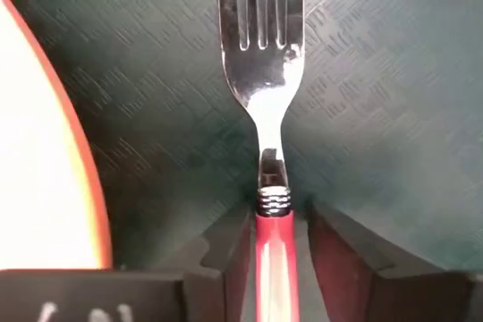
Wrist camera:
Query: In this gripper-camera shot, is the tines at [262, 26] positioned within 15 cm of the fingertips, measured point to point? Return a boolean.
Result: True
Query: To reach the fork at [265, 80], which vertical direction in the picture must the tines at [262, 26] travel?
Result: Down
